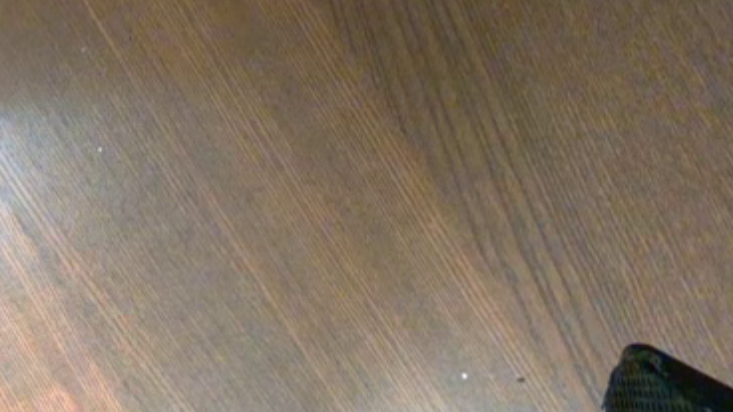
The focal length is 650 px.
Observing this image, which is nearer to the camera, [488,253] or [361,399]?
[488,253]

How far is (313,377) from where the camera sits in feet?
1.09

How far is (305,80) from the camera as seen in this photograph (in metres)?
0.29

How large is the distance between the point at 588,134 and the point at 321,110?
0.384 ft

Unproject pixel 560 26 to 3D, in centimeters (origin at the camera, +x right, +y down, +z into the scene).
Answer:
(8.1, -7.6, 27.7)

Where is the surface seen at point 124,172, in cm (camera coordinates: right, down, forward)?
(-12.3, -1.7, 31.7)

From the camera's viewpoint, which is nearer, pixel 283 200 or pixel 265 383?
pixel 283 200

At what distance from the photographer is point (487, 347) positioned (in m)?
0.32

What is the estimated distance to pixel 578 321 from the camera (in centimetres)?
30.8

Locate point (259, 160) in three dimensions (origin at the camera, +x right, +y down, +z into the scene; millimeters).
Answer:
(-52, -22, 307)

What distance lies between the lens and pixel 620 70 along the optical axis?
27.8cm

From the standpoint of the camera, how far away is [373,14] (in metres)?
0.28

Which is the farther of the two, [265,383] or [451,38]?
[265,383]

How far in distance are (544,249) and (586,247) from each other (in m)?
0.02

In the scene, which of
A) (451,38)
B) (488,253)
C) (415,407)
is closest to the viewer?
(451,38)

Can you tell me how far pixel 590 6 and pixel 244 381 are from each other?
242 millimetres

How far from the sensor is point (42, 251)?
0.33 metres

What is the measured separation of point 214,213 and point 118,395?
120 mm

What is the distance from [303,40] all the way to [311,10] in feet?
0.05

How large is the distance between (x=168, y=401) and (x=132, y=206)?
108mm

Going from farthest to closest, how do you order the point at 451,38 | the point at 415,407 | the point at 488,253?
the point at 415,407
the point at 488,253
the point at 451,38

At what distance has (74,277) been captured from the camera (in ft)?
1.10

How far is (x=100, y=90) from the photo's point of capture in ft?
1.01
